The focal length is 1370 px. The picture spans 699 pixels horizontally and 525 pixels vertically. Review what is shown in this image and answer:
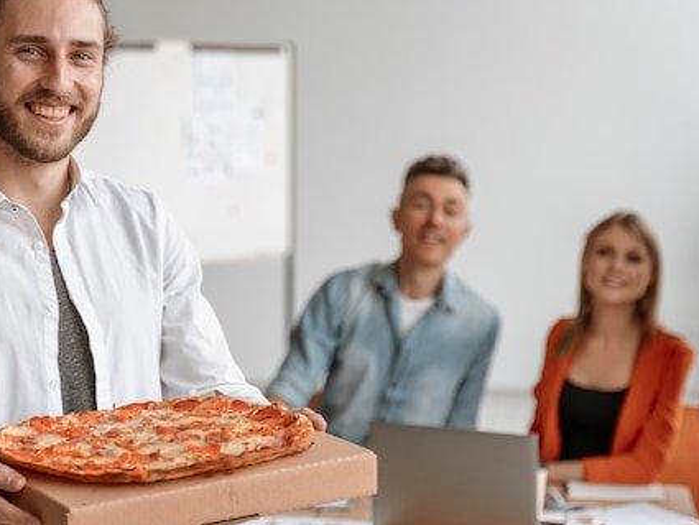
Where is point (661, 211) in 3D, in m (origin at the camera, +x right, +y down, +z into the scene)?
(1.60, -0.26, 6.98)

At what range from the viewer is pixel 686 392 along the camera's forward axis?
7.12 meters

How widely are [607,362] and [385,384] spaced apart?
603mm

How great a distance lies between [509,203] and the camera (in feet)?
23.4

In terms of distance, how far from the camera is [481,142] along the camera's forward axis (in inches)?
279

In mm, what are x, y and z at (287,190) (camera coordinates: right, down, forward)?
(-289, -335, 6350)

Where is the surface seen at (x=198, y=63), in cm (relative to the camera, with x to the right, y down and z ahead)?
(-66, -86, 596)

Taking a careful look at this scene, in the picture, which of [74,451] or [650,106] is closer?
[74,451]

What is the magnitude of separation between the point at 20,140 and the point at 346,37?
17.6ft

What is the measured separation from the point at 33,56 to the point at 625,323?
230cm

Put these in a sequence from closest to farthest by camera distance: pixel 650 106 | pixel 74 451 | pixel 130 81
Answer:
1. pixel 74 451
2. pixel 130 81
3. pixel 650 106

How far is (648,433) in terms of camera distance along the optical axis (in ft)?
11.6

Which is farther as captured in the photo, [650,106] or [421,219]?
[650,106]

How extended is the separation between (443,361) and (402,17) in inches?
145

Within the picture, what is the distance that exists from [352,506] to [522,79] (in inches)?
164

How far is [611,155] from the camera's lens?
7.01m

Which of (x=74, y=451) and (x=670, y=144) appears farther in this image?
(x=670, y=144)

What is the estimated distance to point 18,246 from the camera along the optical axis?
185 cm

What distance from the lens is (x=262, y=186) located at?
623 centimetres

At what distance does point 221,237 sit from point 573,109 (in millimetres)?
2061

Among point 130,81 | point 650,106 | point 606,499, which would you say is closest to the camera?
point 606,499

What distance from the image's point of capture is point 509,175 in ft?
23.3

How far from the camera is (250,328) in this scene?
7.32 meters
